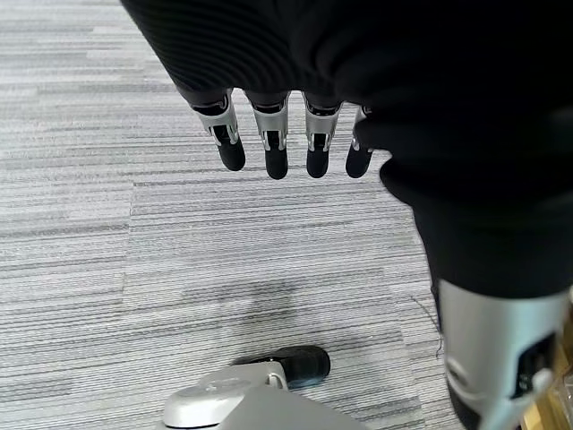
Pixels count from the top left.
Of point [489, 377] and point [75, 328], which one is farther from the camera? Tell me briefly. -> Point [75, 328] is further.
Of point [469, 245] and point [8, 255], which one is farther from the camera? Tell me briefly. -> Point [8, 255] is further.
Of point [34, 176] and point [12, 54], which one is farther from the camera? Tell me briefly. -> Point [12, 54] is further.
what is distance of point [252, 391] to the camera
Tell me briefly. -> 248 mm, roughly.
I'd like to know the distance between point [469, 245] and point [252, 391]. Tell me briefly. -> About 243 mm, straight-line.
